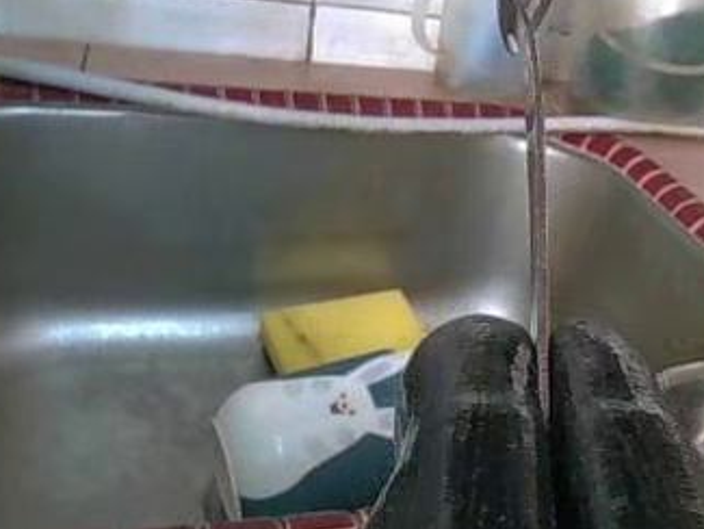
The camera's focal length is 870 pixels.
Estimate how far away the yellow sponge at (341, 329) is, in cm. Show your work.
Real size ~ 9.2 cm
Edge pixels: (266, 344), (414, 316)
Size in the image = sqrt((414 - 266)**2 + (344 - 316)**2) = 151 px
Distance = focal length * real size / size in the image = 870 * 9.2 / 151 = 53.0 cm
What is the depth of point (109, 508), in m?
0.413
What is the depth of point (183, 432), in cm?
46.1
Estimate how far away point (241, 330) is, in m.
0.525
